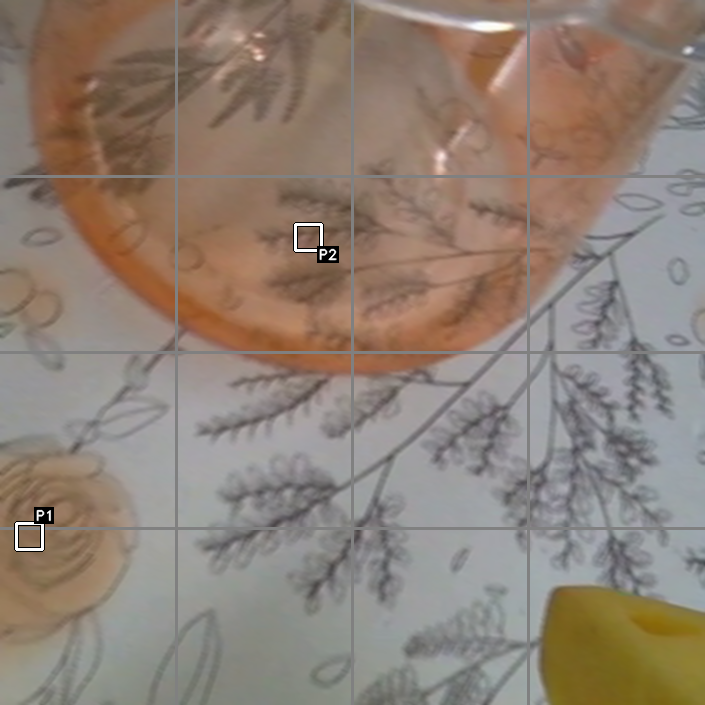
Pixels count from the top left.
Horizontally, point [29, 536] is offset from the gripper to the left.
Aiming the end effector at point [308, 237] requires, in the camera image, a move up.
